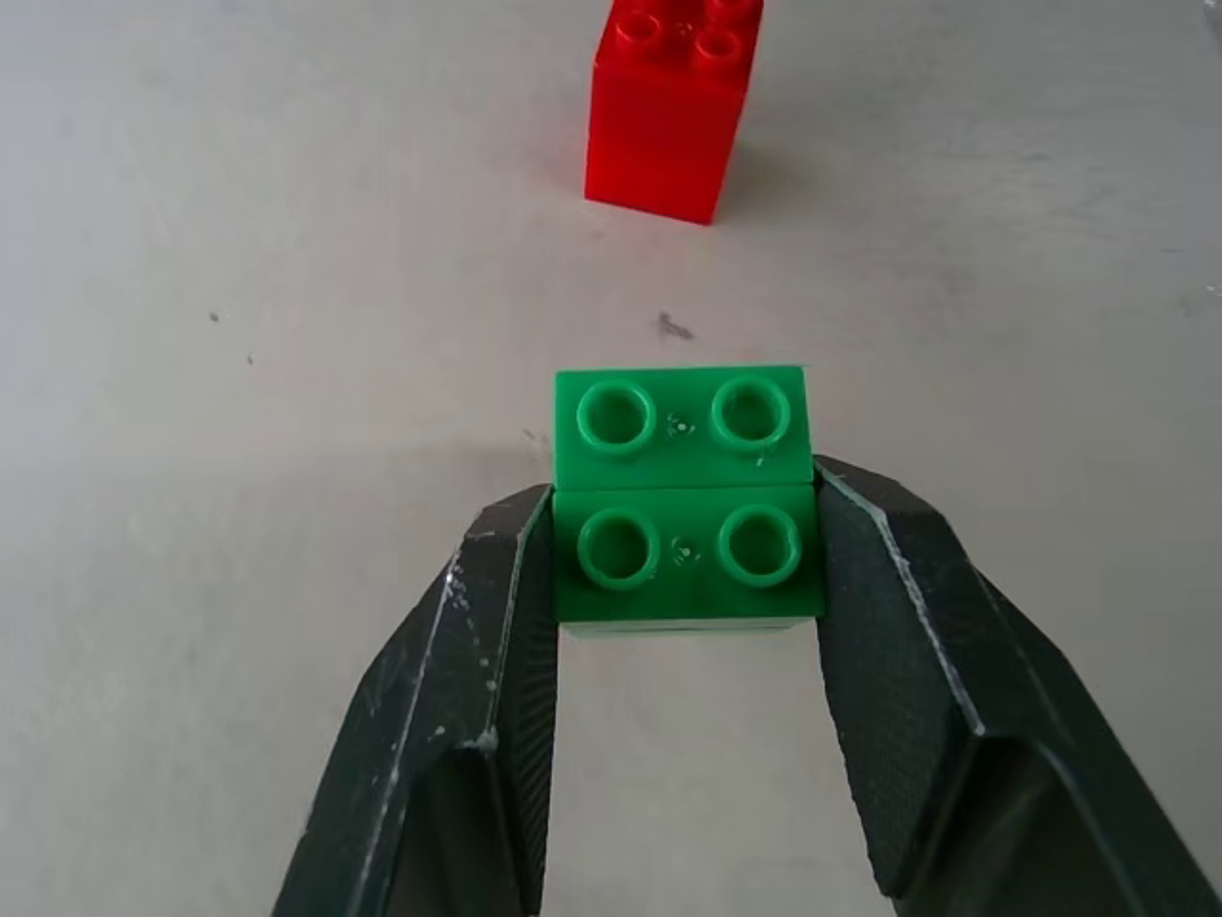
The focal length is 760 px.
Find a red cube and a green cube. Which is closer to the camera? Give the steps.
Red cube: at (673, 62), depth ≈ 14.1 cm
Green cube: at (718, 425), depth ≈ 9.5 cm
Depths: 9.5 < 14.1
Closer to the camera: green cube
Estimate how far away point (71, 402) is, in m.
0.143
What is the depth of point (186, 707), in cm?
12.5
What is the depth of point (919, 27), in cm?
19.5
